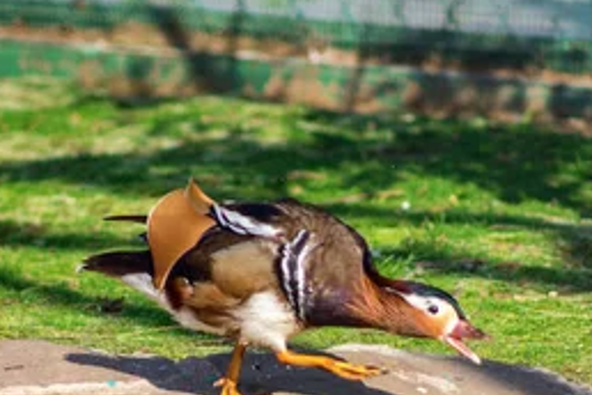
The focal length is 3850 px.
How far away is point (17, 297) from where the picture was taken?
1351 cm

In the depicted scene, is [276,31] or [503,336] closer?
[503,336]

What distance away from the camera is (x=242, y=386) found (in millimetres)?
10453

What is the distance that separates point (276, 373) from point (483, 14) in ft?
32.2

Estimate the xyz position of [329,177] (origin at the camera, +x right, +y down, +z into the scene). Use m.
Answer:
(0.15, -0.09, 17.33)

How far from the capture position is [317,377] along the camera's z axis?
1066 cm

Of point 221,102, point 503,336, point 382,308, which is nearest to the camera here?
point 382,308

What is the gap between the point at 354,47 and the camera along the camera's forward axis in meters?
20.9

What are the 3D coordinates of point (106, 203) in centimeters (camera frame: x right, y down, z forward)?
(-81, 2, 1648)

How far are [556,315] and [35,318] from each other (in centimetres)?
174

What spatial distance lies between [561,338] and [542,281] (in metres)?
1.80

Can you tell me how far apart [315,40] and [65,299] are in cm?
772

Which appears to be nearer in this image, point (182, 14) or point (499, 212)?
point (499, 212)

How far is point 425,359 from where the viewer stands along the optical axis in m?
10.8

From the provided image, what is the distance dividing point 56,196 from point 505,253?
106 inches

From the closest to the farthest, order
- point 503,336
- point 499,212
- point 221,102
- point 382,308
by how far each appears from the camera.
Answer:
1. point 382,308
2. point 503,336
3. point 499,212
4. point 221,102

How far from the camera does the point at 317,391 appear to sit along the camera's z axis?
10304 millimetres

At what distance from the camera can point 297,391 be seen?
10.3 metres

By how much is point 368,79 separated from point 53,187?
3.87m

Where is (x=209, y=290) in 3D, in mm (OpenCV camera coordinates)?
(-219, 236, 9795)

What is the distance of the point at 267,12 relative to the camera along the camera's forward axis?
2115cm

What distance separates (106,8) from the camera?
71.5 feet

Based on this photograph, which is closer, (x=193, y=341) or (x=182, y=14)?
(x=193, y=341)
